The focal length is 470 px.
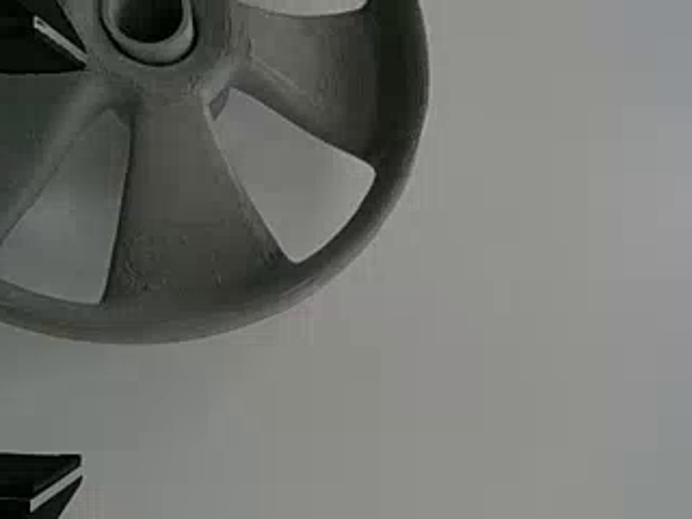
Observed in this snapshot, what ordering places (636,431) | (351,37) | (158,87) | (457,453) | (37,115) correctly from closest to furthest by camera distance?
(37,115) → (158,87) → (351,37) → (457,453) → (636,431)

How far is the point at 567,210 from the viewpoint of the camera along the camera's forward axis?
36.5 centimetres

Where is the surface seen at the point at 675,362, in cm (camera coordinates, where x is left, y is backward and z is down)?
(-25.2, -36.6, 7.9)

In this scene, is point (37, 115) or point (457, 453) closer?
point (37, 115)

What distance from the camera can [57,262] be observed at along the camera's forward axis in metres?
0.278

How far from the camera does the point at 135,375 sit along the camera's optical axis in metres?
0.279

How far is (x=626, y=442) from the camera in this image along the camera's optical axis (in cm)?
34.6

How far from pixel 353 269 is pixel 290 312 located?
5.2 centimetres

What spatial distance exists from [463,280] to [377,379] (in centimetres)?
9.4

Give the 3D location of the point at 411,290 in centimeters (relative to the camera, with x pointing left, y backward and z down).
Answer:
(-4.5, -32.6, 2.2)

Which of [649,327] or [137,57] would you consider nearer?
[137,57]

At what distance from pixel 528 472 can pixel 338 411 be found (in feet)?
0.465

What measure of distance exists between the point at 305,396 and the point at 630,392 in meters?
0.242

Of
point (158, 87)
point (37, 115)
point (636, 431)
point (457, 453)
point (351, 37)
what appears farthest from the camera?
point (636, 431)

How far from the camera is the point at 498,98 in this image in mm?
366

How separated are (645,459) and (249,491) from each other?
285 millimetres

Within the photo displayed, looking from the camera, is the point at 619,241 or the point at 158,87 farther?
the point at 619,241

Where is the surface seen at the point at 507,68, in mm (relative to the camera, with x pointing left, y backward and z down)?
(-126, -372, -150)

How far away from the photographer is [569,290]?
0.354 metres

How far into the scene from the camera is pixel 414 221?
33.5 centimetres

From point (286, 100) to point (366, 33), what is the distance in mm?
63

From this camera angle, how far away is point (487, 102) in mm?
363

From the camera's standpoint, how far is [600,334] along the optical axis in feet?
1.163
